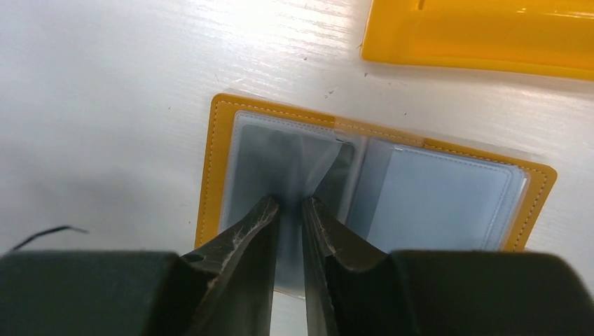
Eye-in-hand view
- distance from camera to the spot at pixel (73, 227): 17.8 cm
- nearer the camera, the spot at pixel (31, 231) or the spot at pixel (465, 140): the spot at pixel (465, 140)
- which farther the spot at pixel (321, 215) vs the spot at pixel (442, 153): the spot at pixel (442, 153)
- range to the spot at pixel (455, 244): 15.5 cm
